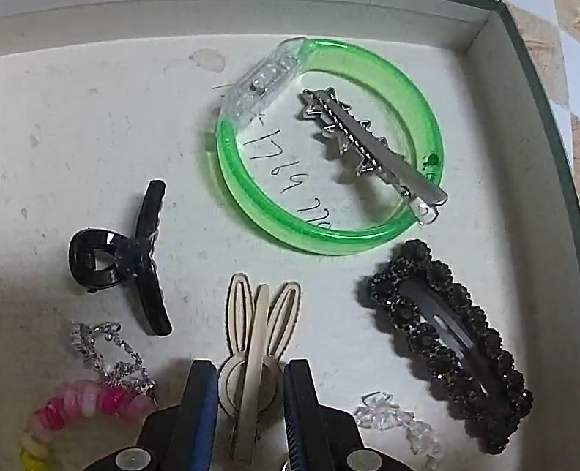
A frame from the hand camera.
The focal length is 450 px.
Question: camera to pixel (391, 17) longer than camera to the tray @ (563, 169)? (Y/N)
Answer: Y.

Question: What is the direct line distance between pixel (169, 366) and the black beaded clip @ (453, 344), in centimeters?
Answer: 9.0 centimeters.

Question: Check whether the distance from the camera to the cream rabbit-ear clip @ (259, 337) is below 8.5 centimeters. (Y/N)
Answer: N.

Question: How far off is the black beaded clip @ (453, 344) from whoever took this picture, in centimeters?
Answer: 13.8 centimeters.

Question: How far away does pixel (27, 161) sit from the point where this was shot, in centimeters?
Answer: 13.5 centimeters.

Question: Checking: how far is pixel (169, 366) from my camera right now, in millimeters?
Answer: 126 millimeters.

